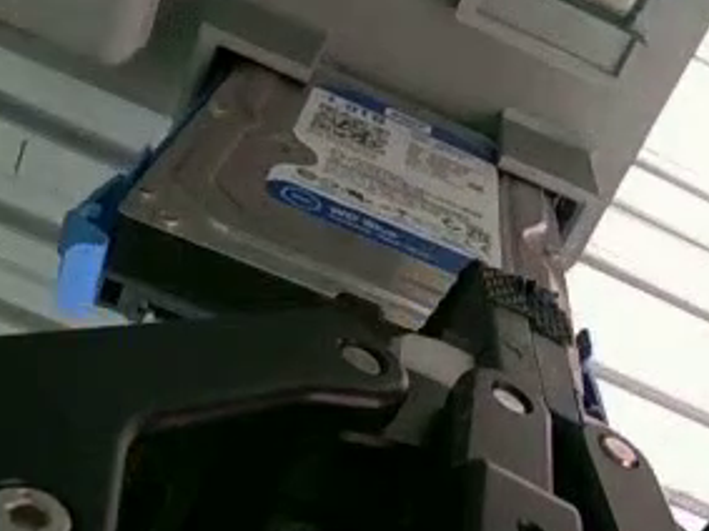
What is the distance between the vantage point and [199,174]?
22.1 cm

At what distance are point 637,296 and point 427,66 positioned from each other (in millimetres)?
116

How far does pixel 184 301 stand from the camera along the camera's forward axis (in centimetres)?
20.4

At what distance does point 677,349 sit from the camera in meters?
0.369

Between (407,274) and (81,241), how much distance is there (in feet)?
0.223

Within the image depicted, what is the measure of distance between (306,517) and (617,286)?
0.888ft

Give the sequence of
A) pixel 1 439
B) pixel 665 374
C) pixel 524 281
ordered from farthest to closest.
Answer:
pixel 665 374 → pixel 524 281 → pixel 1 439

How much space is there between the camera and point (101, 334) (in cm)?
10.0

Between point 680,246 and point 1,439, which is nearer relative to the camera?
point 1,439

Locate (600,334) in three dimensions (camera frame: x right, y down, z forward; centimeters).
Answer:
(9.3, 2.6, 37.0)

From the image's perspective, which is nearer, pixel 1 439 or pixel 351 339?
pixel 1 439

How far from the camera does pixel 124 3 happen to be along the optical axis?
19.0 cm

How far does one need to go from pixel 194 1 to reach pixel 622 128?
0.470 ft

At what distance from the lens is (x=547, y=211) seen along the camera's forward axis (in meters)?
0.290

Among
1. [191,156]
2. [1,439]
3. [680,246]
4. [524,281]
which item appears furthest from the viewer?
[680,246]

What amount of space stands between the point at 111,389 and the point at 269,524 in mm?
27

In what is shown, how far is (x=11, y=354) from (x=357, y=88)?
23.7 centimetres

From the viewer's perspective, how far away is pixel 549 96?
32.6 cm

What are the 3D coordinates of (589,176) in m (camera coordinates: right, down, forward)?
(0.074, -0.028, 0.312)

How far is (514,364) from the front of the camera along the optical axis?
140mm

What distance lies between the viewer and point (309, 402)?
106mm

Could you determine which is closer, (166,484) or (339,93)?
(166,484)

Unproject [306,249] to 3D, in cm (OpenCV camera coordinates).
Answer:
(-1.0, -0.3, 21.0)
